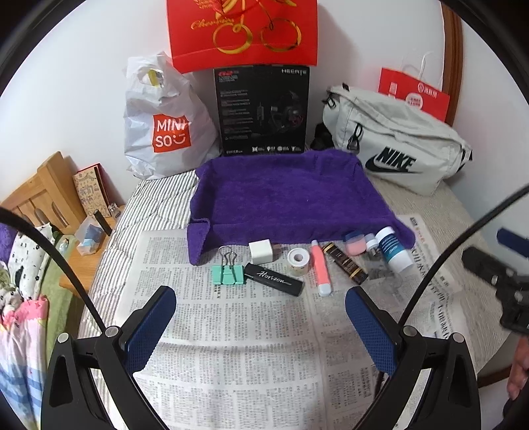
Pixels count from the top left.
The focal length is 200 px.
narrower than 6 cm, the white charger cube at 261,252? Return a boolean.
true

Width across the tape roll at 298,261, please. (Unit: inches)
1.1

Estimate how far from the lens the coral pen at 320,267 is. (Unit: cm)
26.5

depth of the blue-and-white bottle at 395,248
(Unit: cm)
25.3

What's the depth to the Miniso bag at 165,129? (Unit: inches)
13.9

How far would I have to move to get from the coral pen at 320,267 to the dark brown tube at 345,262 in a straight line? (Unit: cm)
4.0

